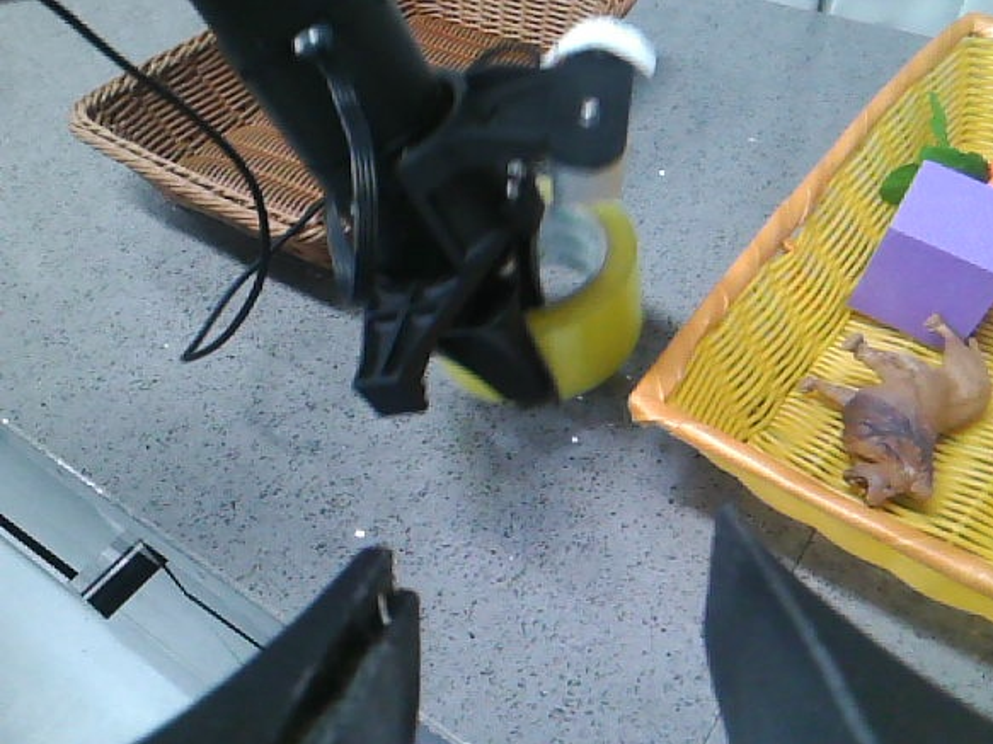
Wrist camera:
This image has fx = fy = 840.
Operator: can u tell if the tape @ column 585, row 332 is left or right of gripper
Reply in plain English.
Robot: With respect to the fingers, the tape @ column 585, row 332 is located on the right.
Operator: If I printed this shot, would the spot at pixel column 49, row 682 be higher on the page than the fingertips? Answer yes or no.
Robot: No.
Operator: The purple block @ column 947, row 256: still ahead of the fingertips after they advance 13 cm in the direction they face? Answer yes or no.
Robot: yes
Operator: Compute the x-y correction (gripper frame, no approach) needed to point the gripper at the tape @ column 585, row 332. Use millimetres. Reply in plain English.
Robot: Aligning the claw with the tape @ column 585, row 332 in the gripper's own frame takes 15 mm to the right and 40 mm down.
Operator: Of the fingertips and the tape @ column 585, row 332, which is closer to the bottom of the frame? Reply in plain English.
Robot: The fingertips are closer to the bottom edge than the tape @ column 585, row 332.
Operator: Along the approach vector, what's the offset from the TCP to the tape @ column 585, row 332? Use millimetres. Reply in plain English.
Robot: To be level with the tape @ column 585, row 332, the gripper must still advance 247 mm.
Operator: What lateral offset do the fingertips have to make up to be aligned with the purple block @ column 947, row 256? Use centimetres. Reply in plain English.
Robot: The lateral offset of the purple block @ column 947, row 256 from the gripper fingertips is 18.5 cm to the right.
